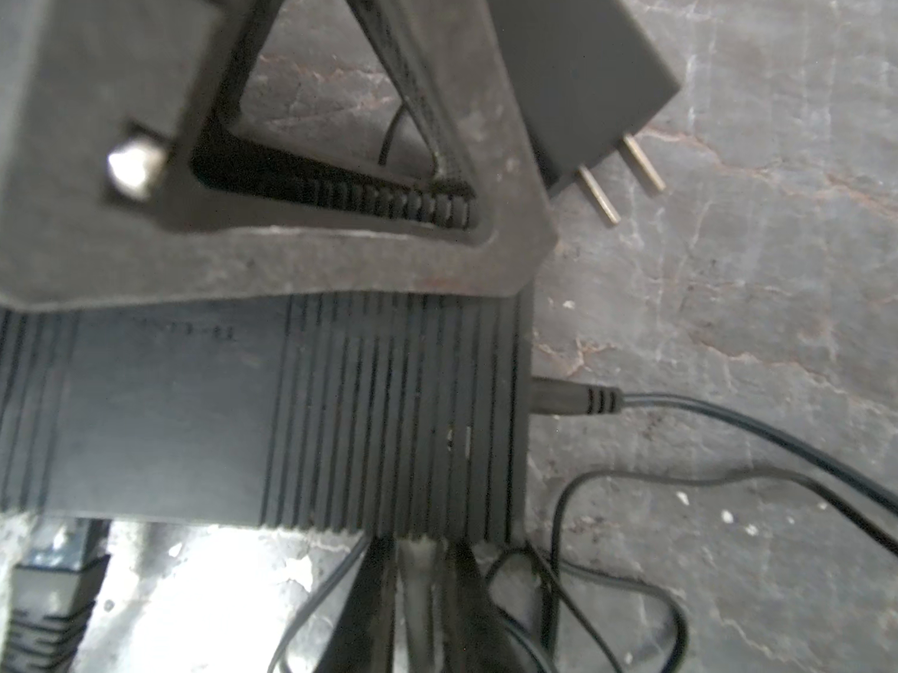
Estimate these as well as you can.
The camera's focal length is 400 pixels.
Judging by the image, which way, down or up, should the black plug go to reach the switch?
Answer: up
Horizontally in the image, is the black power adapter on the left or the right of the black plug?
Answer: right
Which lateral direction increases the gripper's distance from the switch?
Answer: right
Moving the black power adapter toward the black plug: up or down, as seen in the picture?
Answer: down
